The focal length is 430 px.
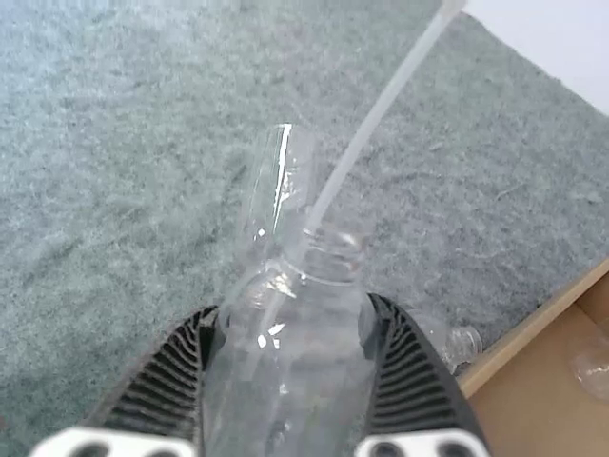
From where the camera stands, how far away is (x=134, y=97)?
0.32 metres

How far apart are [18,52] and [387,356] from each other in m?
0.36

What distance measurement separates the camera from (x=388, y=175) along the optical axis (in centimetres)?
32.2

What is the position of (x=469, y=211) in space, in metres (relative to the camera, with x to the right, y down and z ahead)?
(0.115, -0.013, 0.315)

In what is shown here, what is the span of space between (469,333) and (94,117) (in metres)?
0.29

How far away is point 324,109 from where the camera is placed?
0.35 m

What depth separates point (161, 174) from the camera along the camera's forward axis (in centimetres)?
28.1

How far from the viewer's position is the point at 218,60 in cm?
36.0

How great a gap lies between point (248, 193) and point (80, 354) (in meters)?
0.13

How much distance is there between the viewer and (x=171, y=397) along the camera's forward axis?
0.284 feet

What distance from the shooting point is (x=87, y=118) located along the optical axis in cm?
29.7

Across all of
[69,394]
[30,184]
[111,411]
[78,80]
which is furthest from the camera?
[78,80]

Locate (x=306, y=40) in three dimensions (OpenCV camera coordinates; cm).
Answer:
(-0.6, -17.6, 40.0)

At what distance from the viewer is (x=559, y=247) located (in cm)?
31.3

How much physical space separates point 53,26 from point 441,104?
0.33 meters

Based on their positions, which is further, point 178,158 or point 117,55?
point 117,55

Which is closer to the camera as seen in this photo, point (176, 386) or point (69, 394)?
point (176, 386)
